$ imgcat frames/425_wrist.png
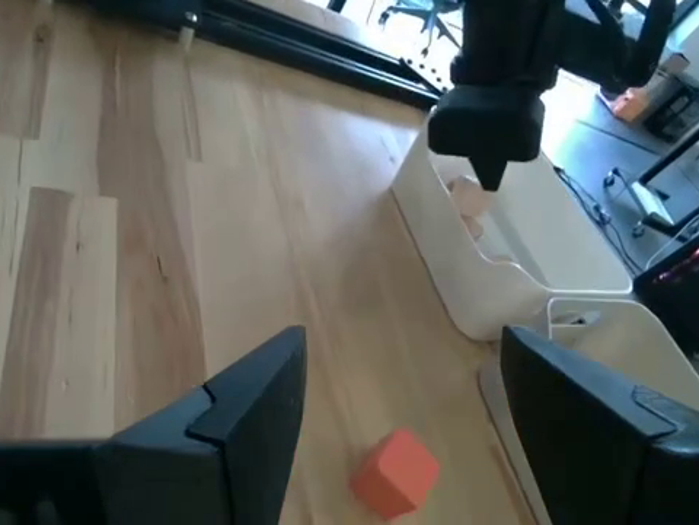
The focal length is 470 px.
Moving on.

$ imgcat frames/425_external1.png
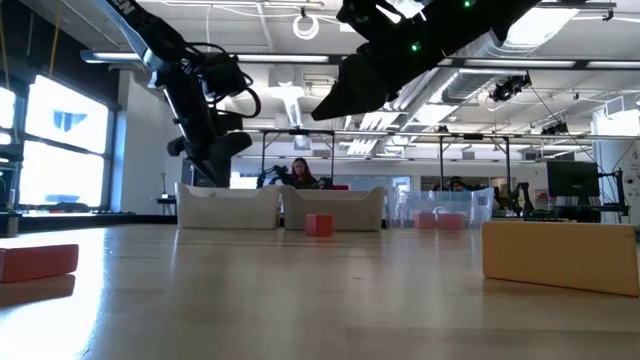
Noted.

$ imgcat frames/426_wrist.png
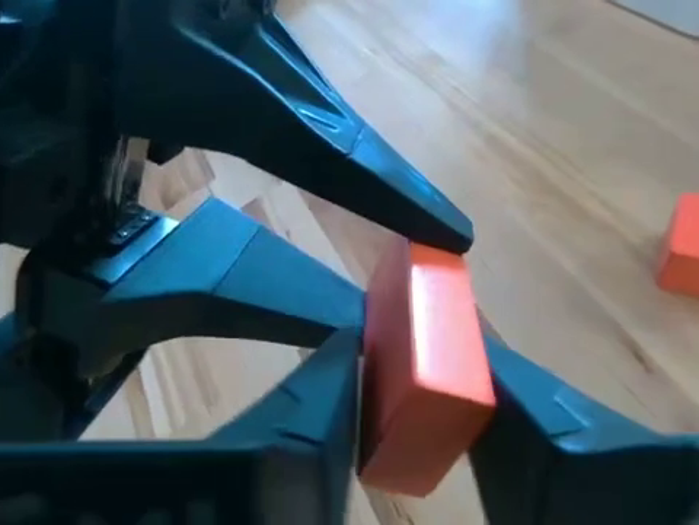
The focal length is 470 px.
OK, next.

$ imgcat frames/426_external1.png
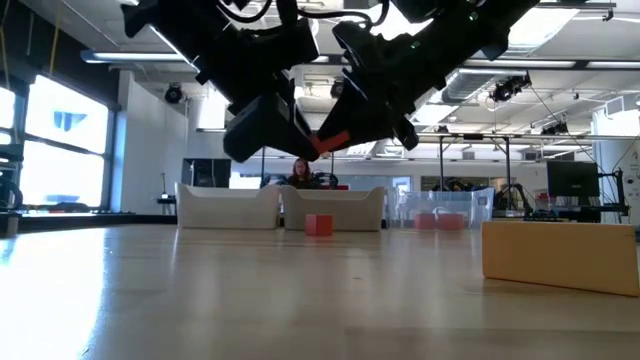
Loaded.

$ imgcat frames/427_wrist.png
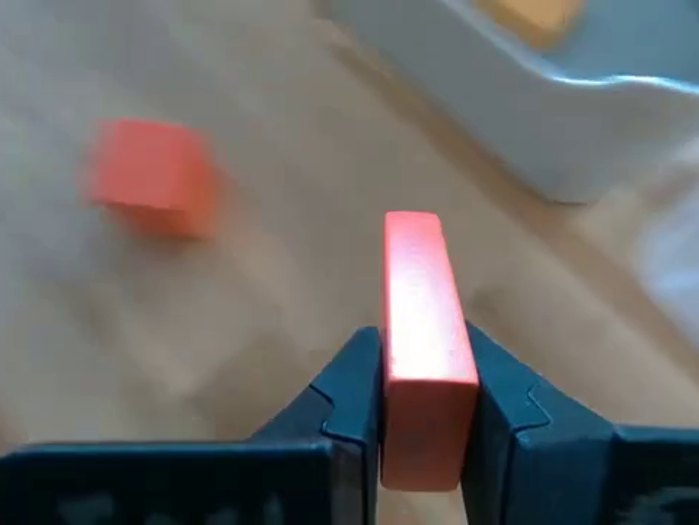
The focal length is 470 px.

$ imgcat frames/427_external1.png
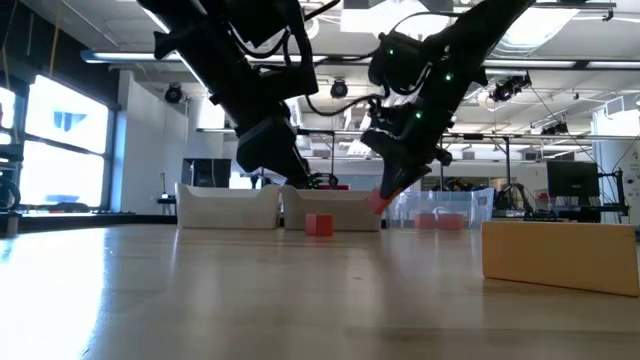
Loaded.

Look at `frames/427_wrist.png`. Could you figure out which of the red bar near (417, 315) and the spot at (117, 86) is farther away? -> spot at (117, 86)
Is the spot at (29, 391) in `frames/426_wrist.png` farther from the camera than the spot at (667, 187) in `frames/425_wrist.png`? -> no
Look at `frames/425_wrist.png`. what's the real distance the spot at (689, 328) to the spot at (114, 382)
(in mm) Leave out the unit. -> 2907
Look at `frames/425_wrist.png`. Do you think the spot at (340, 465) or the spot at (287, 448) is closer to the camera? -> spot at (287, 448)
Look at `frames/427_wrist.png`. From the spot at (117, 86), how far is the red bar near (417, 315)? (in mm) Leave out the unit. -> 173
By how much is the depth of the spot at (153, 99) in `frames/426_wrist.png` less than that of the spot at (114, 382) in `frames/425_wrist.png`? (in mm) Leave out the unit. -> 130
